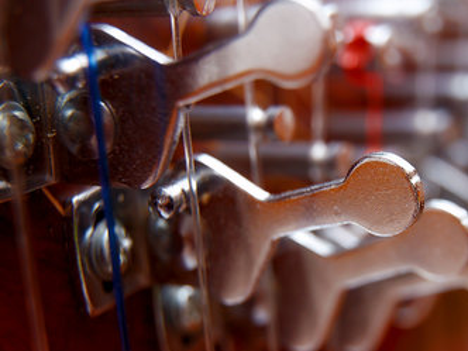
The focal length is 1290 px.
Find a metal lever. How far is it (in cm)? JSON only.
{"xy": [191, 82], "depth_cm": 14.5}
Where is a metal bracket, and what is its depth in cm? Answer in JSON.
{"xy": [99, 244], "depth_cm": 15.6}
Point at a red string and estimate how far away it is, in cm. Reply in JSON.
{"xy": [364, 79], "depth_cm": 22.1}
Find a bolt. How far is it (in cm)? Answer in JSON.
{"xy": [82, 124], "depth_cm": 14.7}
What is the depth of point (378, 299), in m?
0.197
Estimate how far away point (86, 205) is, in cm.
15.4
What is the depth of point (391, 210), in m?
0.143
